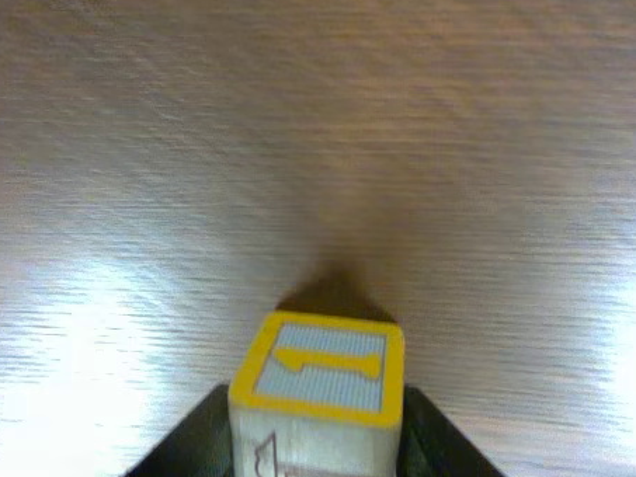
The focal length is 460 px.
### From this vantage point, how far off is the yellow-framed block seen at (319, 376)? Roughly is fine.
About 8 cm.

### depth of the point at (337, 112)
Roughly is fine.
The depth is 9 cm.

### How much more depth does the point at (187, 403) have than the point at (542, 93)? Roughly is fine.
The point at (187, 403) is 4 cm farther back.

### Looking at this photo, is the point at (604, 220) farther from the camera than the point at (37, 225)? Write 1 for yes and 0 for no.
0

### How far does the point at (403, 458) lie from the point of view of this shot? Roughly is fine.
Close to 8 cm.

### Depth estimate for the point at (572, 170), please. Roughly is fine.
That's 8 cm.

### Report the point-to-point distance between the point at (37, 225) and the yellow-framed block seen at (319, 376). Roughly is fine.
It comes to 8 cm.

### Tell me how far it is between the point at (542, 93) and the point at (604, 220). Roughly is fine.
Straight line: 3 cm.

